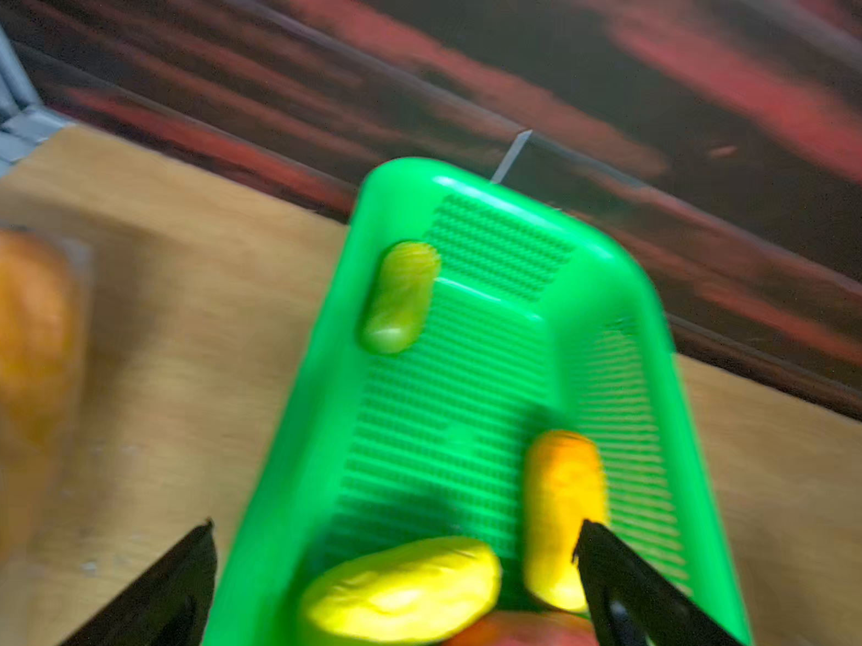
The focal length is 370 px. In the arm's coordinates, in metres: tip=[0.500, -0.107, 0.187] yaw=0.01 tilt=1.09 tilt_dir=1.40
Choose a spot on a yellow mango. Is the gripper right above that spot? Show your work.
Yellow mango: pixel (398, 592)
Where the gripper would land: (302, 574)
Gap right in the picture ≈ 0.049 m
Gap up in the picture ≈ -0.009 m
Picture right, in the arm's axes = (cos(yaw), sin(yaw)) = (cos(0.01), sin(0.01)) = (1.000, 0.010)
Picture up, in the arm's axes = (-sin(yaw), cos(yaw)) = (-0.010, 1.000)
Move = gap right × picture right + gap up × picture up = 0.049 × (1.000, 0.010) + (-0.009) × (-0.010, 1.000) = (0.049, -0.009) m
Target = tip + move = (0.500, -0.107) + (0.049, -0.009) = (0.549, -0.116) m
Distance to move = √(0.049² + (-0.009)²) = 0.050 m
Lined up (within 0.02 m)? 0.050 ≥ 0.02, so no
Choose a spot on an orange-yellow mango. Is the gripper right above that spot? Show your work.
Orange-yellow mango: pixel (563, 512)
Where the gripper would land: (302, 574)
Gap right in the picture ≈ 0.159 m
Gap up in the picture ≈ 0.032 m
Picture right, in the arm's axes = (cos(yaw), sin(yaw)) = (cos(0.01), sin(0.01)) = (1.000, 0.010)
Picture up, in the arm's axes = (-sin(yaw), cos(yaw)) = (-0.010, 1.000)
Move = gap right × picture right + gap up × picture up = 0.159 × (1.000, 0.010) + 0.032 × (-0.010, 1.000) = (0.159, 0.034) m
Target = tip + move = (0.500, -0.107) + (0.159, 0.034) = (0.659, -0.073) m
Distance to move = √(0.159² + 0.034²) = 0.163 m
Lined up (within 0.02 m)? 0.163 ≥ 0.02, so no
